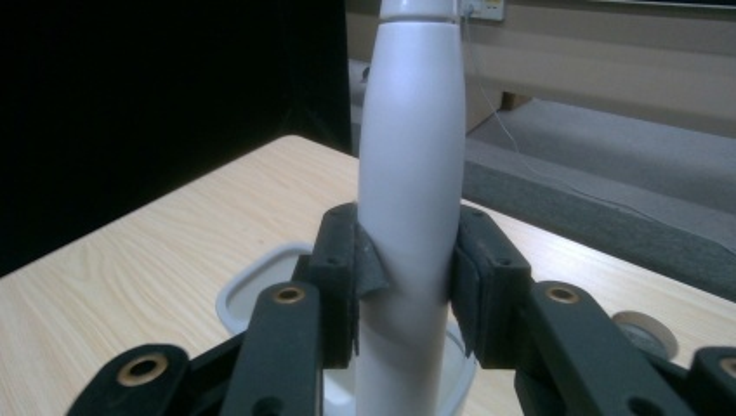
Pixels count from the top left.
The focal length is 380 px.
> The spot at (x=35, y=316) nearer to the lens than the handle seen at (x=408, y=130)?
Nope
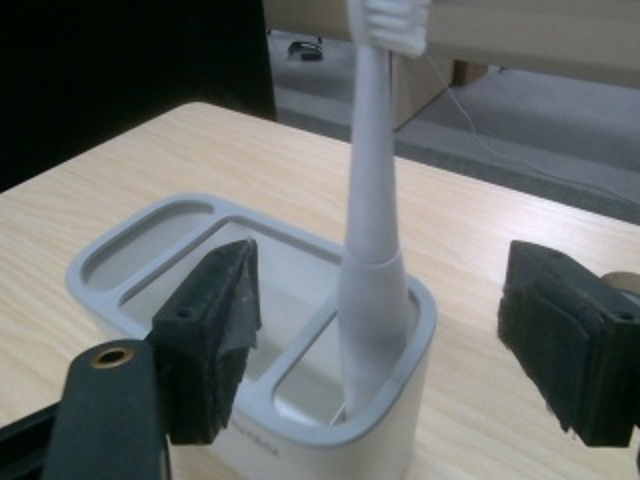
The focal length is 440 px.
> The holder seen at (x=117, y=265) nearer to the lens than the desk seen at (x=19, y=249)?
Yep
